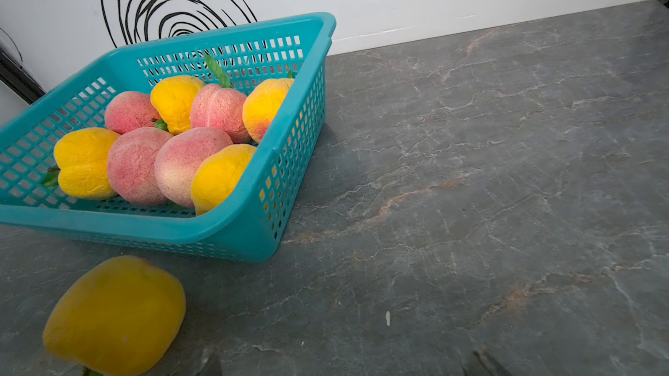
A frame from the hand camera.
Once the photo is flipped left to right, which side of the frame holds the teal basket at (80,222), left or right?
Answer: Right.
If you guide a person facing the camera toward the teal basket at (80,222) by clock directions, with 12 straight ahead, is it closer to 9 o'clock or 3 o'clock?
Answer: 3 o'clock.
